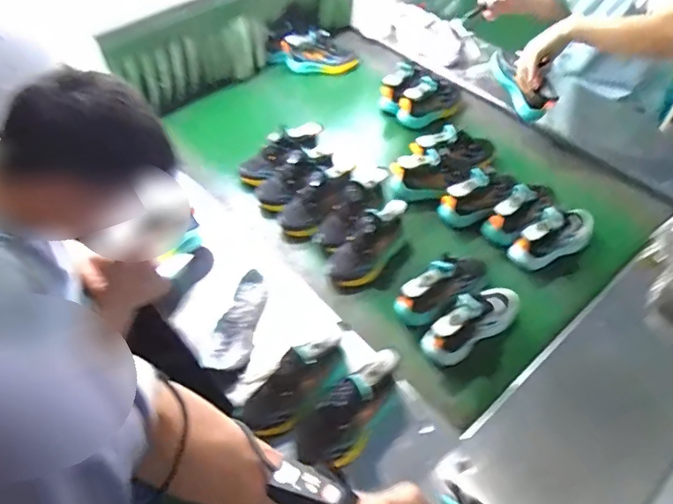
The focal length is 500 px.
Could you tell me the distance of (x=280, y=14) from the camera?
1.401 metres

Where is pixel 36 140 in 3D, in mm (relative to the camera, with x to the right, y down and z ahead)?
(-440, -164, 740)

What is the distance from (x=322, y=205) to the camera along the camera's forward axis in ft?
3.557

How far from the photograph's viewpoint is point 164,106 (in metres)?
1.335

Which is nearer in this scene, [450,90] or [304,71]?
[450,90]

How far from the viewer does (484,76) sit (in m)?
1.425

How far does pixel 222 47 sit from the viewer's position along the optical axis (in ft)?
4.367

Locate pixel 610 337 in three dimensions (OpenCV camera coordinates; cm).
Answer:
(46.6, 14.6, 85.8)

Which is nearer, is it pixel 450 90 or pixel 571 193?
pixel 571 193

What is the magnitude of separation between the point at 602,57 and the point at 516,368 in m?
0.967

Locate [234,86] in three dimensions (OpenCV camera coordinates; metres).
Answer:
(-0.301, -0.486, 1.485)

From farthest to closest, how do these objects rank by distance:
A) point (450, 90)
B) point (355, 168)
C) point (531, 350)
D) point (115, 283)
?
point (450, 90) > point (355, 168) > point (531, 350) > point (115, 283)

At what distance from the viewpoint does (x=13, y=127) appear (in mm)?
728

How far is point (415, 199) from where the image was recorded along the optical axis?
3.757ft

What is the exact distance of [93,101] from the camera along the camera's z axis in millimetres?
715

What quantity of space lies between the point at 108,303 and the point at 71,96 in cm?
30.8

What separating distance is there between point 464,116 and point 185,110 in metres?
0.786

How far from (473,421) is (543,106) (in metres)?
0.782

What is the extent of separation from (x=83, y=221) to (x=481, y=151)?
2.954 feet

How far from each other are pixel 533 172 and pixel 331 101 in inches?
26.33

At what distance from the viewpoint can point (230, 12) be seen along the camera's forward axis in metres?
1.272

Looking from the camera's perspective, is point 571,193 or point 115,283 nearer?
point 115,283

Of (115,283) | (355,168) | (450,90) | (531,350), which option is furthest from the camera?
(450,90)
